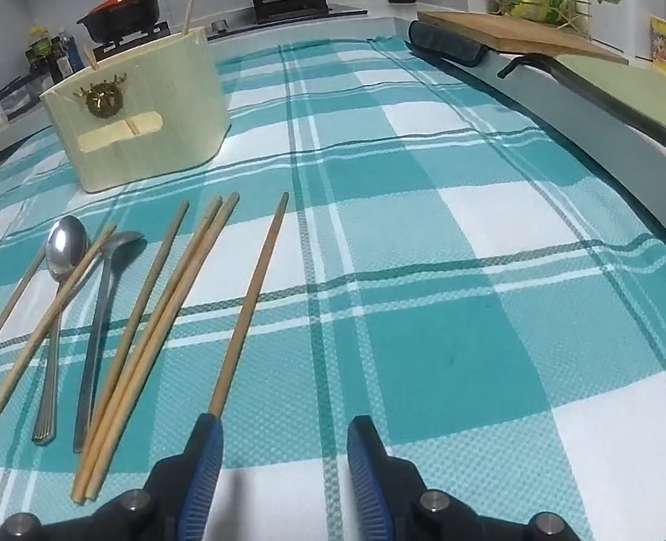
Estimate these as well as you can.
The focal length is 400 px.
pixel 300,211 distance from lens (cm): 26.9
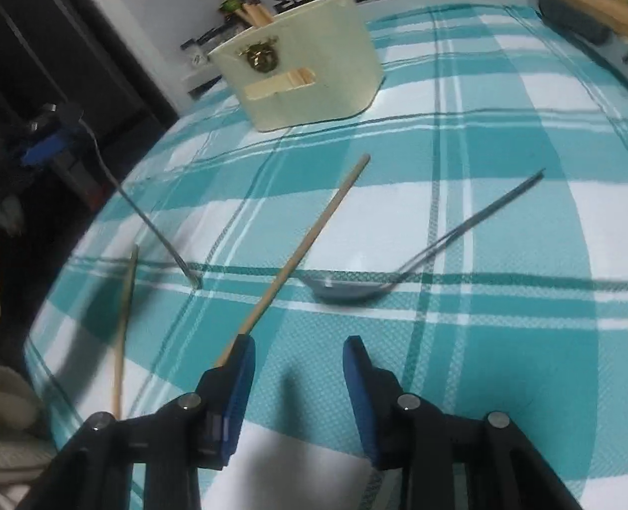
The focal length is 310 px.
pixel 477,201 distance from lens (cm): 17.0
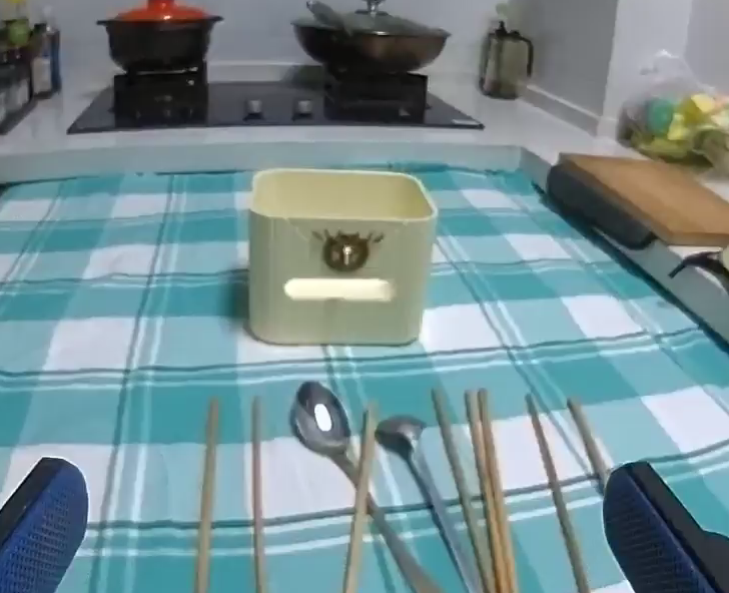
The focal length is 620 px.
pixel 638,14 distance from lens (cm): 103.9
